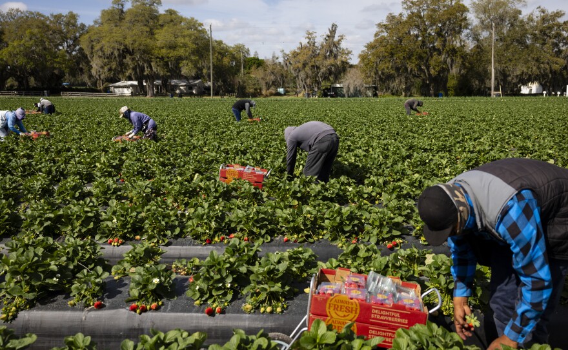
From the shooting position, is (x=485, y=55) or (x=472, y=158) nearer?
(x=472, y=158)

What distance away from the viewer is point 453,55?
5481 centimetres

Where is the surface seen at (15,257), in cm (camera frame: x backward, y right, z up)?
(-402, -260, -80)

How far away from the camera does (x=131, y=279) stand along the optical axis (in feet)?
13.4

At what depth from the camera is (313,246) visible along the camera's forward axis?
5.30m

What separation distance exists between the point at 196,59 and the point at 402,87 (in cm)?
3015

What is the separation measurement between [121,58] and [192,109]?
3678 cm

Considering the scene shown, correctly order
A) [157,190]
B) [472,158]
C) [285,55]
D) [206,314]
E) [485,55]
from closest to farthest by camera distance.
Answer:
1. [206,314]
2. [157,190]
3. [472,158]
4. [485,55]
5. [285,55]

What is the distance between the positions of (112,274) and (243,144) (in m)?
7.19

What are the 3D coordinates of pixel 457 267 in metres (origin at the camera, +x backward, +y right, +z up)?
(-2.99, 1.25, -0.66)

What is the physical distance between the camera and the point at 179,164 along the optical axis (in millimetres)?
9086

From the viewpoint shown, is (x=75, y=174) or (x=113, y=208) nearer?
(x=113, y=208)

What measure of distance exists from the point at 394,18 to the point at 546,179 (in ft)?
204

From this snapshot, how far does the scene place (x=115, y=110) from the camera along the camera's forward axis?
26.5 m

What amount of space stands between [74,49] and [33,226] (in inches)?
2786

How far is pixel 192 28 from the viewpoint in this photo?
67.4 meters

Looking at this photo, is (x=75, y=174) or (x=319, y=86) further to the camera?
(x=319, y=86)

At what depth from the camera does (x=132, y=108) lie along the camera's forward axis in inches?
1196

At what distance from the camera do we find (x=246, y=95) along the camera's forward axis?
7156 cm

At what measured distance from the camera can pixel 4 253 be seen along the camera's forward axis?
5.27m

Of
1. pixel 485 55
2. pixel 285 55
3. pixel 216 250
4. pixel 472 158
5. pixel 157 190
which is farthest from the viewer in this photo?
pixel 285 55

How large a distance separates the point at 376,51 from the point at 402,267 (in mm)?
57435

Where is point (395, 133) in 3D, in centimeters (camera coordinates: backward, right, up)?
(-1420, 380, 142)
